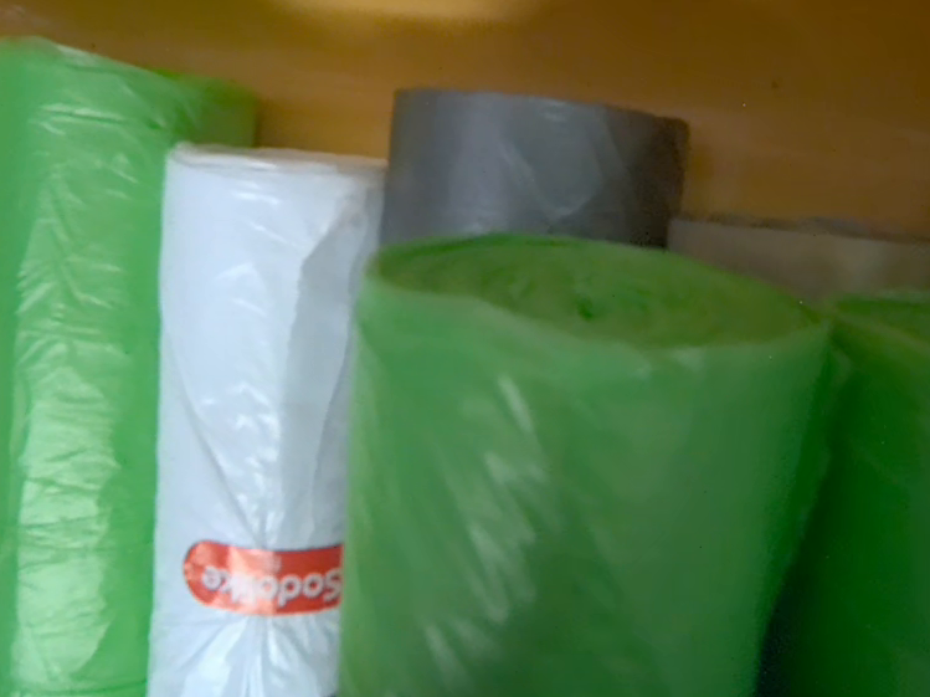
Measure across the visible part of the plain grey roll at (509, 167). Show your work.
Physical span ≈ 4.3 cm
Opposite edges: (388, 167), (683, 168)
Span in the image = √((683 − 388)² + (168 − 167)²) = 295 px
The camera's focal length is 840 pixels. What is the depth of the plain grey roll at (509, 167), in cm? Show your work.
Distance = focal length × physical span / span in the image = 840 × 4.3 / 295 = 12.2 cm
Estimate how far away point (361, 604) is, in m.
0.08
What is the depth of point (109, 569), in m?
0.15
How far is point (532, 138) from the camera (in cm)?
11.2
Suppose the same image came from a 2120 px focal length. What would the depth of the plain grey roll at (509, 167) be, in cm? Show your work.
Distance = focal length × physical span / span in the image = 2120 × 4.3 / 295 = 30.9 cm
